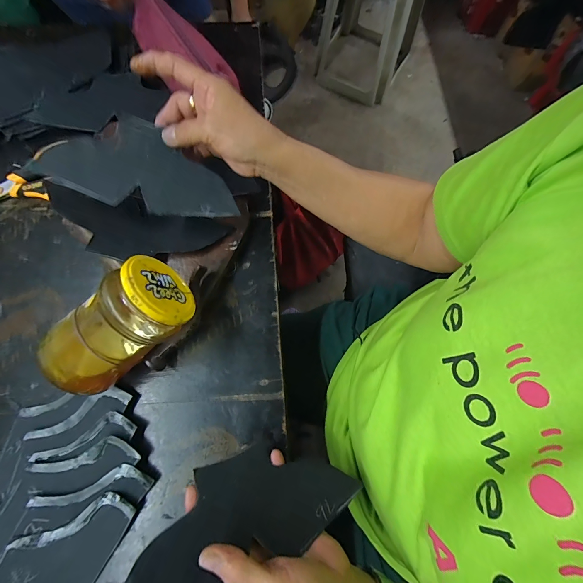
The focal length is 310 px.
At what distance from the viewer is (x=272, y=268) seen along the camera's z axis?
1.226 feet

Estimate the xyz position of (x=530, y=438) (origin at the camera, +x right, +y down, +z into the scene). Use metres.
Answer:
(0.135, 0.083, 0.174)

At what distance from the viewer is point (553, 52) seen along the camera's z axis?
1.149 metres

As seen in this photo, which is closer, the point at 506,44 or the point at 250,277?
the point at 250,277

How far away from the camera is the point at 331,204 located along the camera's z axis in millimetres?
335

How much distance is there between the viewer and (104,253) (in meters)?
0.321

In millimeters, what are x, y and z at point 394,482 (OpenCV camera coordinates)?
(88, 162, 262)

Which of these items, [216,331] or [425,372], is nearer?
[425,372]

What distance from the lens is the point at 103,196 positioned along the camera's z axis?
0.306 m

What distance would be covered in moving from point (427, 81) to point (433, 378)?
1568 mm

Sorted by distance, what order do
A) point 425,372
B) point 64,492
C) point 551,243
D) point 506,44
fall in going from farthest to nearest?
point 506,44 → point 64,492 → point 425,372 → point 551,243

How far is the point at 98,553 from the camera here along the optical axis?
285 millimetres

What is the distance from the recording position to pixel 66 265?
371mm

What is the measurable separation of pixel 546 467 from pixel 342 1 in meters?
1.902

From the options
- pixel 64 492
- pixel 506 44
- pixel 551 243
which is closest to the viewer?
pixel 551 243

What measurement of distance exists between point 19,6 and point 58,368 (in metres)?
1.668

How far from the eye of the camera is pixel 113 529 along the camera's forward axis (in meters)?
0.287

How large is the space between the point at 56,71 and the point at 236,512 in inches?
21.92

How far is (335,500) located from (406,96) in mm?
1538

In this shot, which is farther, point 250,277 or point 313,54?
point 313,54

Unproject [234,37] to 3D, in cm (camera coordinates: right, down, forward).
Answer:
(-8.9, -39.8, 48.1)

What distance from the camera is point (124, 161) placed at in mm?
309

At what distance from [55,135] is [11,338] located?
0.259m
